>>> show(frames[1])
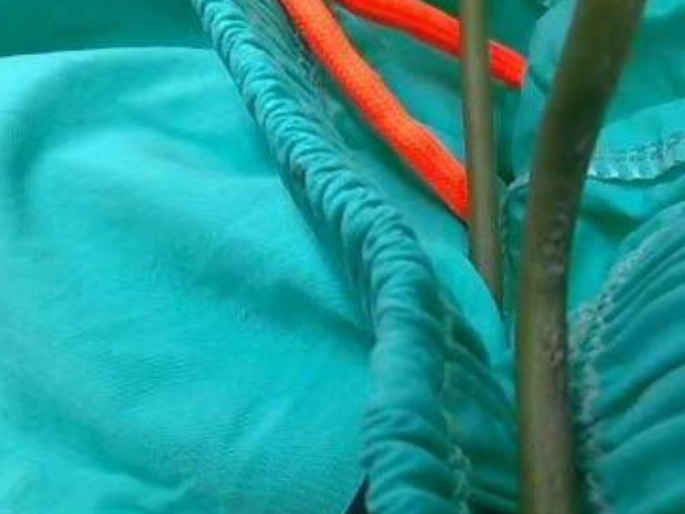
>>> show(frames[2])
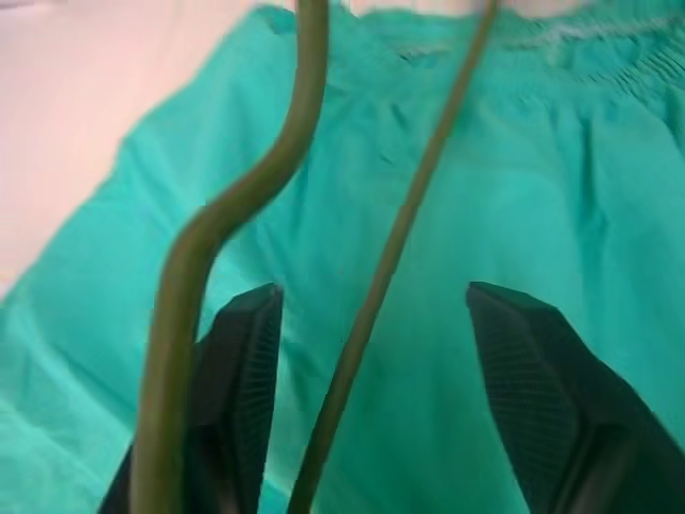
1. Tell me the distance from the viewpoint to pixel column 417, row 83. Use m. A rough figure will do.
0.20 m.
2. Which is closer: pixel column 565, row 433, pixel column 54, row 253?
Pixel column 565, row 433.
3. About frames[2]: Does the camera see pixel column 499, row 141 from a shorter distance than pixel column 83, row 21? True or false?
True.
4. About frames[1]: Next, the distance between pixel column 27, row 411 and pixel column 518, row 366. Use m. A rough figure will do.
0.08 m.
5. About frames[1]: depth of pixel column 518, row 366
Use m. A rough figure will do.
0.07 m.
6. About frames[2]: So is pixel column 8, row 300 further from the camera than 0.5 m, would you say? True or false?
False.
